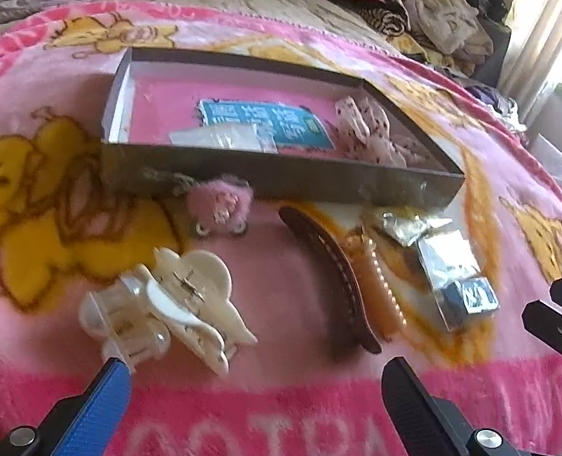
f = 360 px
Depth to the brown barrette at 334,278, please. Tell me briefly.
Somewhere near 21.3 cm.
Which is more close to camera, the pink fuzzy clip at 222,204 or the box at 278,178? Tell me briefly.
The pink fuzzy clip, I think.
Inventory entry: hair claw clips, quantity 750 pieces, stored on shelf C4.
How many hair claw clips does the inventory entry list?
The entry lists 750 pieces.
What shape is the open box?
Rectangular and shallow
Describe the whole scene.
Hair clips, small plastic packets and a fuzzy pink item are laid out on a soft, patterned blanket. Behind them is an open box with a few things inside, and parts of a gripper show at the edges of the photo.
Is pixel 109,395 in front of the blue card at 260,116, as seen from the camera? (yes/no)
Yes.
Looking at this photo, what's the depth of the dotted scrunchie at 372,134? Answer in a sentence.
The dotted scrunchie at 372,134 sits about 33.1 cm away.
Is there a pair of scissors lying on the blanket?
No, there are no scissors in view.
